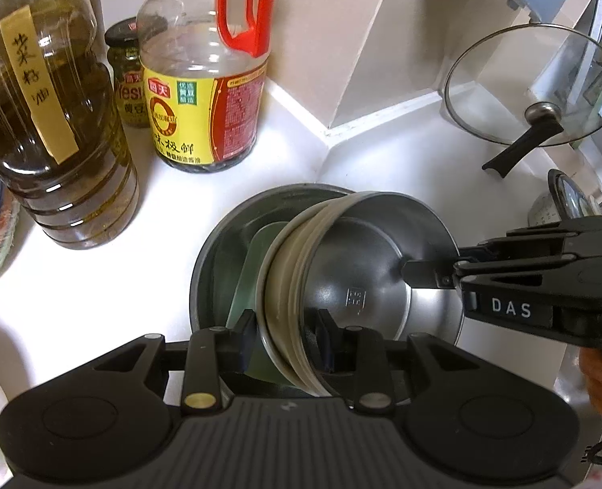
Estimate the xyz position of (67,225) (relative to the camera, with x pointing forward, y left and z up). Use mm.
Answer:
(188, 190, 16)

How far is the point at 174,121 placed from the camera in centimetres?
22.1

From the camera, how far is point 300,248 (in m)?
0.124

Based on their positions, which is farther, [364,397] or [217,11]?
[217,11]

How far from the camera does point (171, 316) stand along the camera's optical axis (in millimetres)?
229

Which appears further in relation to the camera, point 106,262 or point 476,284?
point 106,262

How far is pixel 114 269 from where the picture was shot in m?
0.232

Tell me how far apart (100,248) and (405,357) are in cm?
26.9

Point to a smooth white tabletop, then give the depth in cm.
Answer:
[135,277], 23.5 cm

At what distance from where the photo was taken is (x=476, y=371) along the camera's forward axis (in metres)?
0.065

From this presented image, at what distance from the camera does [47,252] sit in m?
0.216

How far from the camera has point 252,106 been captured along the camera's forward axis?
24.5cm

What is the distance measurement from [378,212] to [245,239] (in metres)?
0.126

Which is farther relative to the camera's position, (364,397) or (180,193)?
(180,193)

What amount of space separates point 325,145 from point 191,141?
0.416 ft

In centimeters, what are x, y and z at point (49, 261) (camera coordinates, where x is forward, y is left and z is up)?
(21.4, 24.4, -1.7)

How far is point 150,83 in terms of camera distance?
0.630 feet

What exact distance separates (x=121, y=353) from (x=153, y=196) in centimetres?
23.2

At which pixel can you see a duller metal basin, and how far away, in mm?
(224,253), 235 mm
